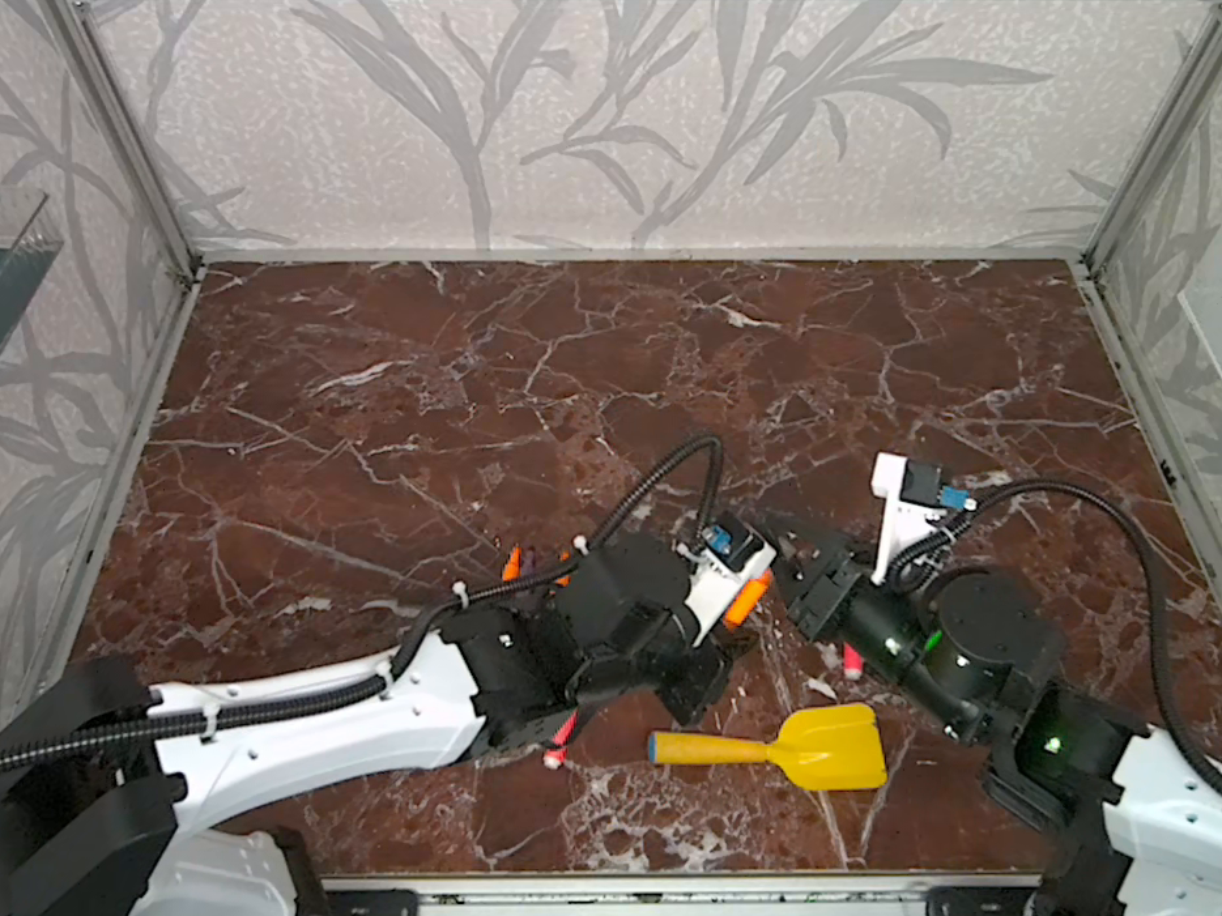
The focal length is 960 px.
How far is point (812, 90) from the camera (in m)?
1.104
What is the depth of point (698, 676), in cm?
68.2
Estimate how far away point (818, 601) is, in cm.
66.1
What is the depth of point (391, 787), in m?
0.830
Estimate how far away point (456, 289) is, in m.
1.209
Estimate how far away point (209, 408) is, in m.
1.091
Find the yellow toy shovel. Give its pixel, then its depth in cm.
(821, 748), 84.0 cm
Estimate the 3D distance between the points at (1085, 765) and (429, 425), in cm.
71.5
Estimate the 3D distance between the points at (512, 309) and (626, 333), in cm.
14.5
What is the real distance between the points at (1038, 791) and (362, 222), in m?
0.970
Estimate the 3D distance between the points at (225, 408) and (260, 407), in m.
0.039
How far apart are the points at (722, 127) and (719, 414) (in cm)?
34.2
